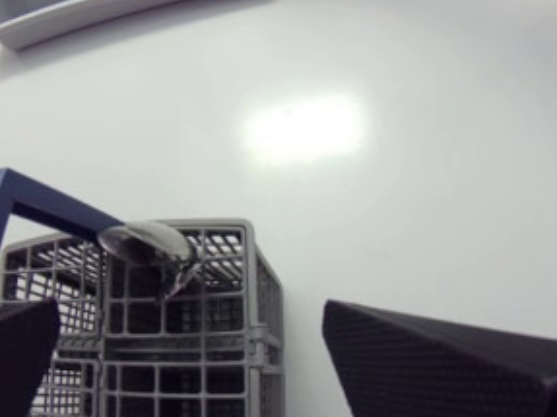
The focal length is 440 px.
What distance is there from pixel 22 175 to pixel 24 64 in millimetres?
412

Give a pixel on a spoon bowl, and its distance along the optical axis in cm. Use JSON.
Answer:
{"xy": [148, 247], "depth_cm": 18.1}

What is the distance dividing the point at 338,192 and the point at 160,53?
0.230 m

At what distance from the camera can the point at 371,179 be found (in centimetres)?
32.8

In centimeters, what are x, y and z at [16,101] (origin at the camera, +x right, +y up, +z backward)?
(-29.3, 12.4, -42.4)

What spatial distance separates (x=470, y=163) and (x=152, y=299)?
255 mm

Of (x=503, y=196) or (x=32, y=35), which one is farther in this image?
(x=32, y=35)

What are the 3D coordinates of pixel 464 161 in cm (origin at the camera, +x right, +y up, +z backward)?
(14.7, 3.5, -32.1)

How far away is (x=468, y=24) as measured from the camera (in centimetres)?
36.6

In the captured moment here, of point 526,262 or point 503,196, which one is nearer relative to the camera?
point 526,262

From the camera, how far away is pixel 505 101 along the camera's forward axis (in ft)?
1.093

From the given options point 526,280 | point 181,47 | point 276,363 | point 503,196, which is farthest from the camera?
point 181,47

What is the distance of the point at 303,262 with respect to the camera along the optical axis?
1.028ft

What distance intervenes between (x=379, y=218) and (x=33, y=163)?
1.072ft

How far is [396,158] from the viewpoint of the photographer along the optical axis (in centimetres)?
33.1

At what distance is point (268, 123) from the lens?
0.358 metres

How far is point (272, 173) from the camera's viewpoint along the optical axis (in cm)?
34.2

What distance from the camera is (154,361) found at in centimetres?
18.5
